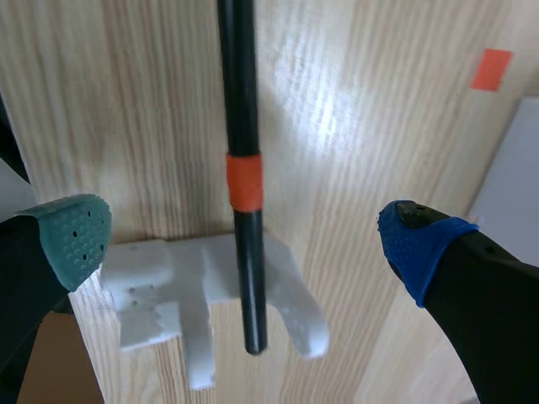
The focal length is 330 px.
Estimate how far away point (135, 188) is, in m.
0.135
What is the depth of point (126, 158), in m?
0.127
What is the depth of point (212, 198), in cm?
14.9
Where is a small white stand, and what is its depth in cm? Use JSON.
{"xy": [194, 290], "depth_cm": 13.6}
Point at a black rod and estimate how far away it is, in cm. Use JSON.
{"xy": [239, 126], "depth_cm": 10.7}
